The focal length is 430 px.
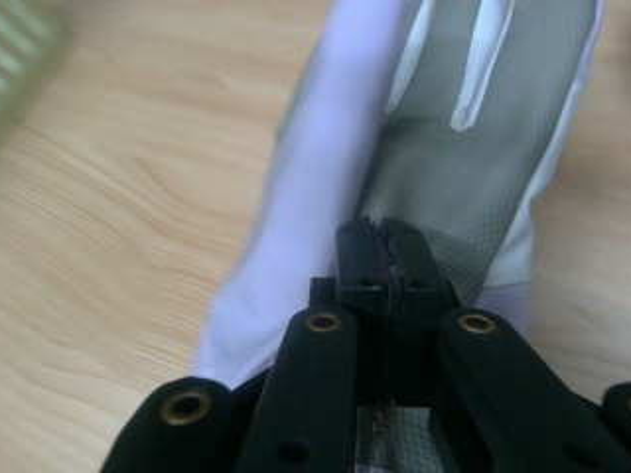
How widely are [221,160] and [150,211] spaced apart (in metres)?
0.04

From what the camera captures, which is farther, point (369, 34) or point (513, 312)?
point (369, 34)

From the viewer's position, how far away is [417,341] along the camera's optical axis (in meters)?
0.08

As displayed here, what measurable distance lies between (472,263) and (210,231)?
0.13 m

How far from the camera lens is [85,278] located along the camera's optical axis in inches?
8.43

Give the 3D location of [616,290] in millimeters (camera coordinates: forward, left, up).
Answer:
(139, -101, -18)

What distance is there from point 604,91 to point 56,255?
26.7 cm

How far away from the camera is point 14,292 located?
0.23m

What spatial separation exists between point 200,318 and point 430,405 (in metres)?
0.13

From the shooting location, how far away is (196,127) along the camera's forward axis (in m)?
0.23

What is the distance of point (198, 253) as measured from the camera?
19.9cm

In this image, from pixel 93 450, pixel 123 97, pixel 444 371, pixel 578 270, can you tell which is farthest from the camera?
pixel 123 97

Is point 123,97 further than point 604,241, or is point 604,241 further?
point 123,97

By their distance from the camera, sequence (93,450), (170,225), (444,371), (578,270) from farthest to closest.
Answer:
(170,225), (93,450), (578,270), (444,371)

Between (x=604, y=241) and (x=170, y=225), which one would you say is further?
(x=170, y=225)

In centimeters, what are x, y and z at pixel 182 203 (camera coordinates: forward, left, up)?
(21.4, 6.5, 1.6)

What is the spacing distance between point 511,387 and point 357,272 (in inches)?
1.37

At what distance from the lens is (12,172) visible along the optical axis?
0.26m

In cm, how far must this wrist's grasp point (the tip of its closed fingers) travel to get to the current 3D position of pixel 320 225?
3.5

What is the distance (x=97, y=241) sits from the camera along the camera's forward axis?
0.726 ft

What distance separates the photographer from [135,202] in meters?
0.22

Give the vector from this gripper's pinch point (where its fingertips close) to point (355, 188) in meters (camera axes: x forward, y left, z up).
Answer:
(0.035, -0.001, 0.023)

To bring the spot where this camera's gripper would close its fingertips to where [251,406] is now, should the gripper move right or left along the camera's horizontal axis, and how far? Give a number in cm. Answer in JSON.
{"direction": "left", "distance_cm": 2.3}

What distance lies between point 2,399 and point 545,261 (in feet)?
0.79

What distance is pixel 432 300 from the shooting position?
2.95 inches

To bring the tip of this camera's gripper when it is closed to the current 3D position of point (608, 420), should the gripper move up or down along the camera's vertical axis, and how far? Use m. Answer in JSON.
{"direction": "down", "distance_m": 0.017}

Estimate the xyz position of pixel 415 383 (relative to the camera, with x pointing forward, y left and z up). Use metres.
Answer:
(0.078, -0.018, -0.027)
